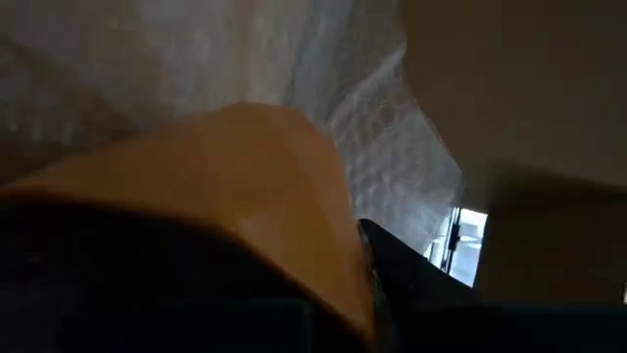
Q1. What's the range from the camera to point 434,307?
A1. 5.1 centimeters

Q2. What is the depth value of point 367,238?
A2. 8.7 centimeters

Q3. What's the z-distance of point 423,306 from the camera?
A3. 5.5 centimeters

